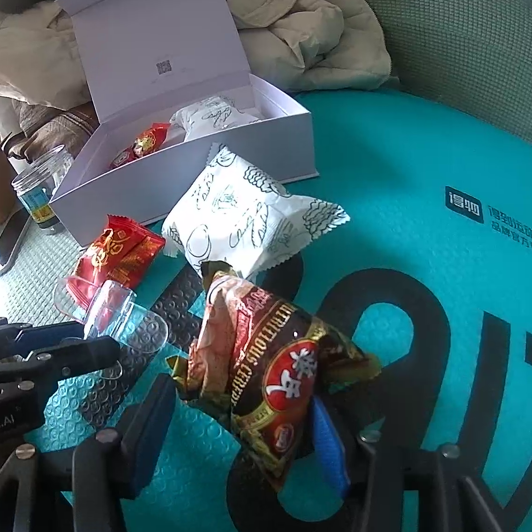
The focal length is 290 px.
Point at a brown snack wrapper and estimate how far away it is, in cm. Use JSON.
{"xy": [256, 363], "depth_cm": 10.1}
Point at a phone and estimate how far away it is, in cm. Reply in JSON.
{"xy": [4, 254], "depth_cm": 28.4}
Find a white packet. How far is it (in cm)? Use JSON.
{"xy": [235, 216], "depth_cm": 15.2}
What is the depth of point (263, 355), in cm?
10.1
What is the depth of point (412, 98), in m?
0.312
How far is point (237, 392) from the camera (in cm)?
10.4
